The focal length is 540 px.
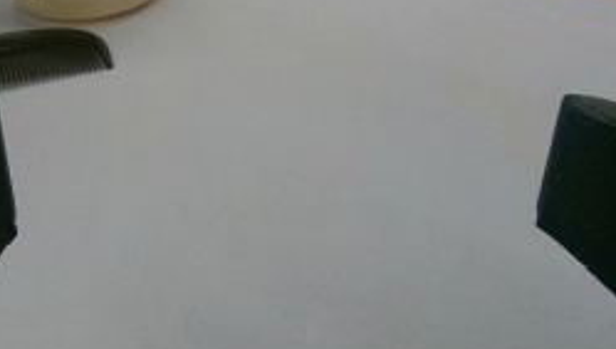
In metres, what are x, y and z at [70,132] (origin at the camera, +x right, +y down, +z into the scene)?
(-0.105, -0.018, 0.224)

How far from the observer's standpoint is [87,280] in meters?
0.166

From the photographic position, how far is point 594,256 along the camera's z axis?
0.298ft

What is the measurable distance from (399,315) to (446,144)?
9.2 cm

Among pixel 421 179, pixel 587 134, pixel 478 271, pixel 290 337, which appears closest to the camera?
pixel 587 134

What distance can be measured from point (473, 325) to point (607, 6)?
28.1 cm

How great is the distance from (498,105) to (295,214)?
12.0cm

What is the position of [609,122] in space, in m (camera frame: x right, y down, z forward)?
(0.044, -0.008, 0.085)

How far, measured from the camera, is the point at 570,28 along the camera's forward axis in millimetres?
328

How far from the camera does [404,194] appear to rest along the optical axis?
0.207 meters

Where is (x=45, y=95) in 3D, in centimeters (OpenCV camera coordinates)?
(-12.8, -3.8, 24.6)

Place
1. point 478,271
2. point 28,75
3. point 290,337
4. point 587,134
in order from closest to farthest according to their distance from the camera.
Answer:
point 587,134, point 290,337, point 478,271, point 28,75

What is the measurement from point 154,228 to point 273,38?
0.515ft

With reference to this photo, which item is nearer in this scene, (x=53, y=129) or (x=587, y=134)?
(x=587, y=134)

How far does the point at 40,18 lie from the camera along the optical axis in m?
0.312

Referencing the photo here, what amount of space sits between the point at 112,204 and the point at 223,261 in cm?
5.0

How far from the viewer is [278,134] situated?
23.2cm

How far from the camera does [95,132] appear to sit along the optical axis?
0.226 meters

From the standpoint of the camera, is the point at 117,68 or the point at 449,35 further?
the point at 449,35

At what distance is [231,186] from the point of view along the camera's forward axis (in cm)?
20.4

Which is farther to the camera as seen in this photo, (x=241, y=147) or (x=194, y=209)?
(x=241, y=147)

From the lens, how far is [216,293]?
0.167 m
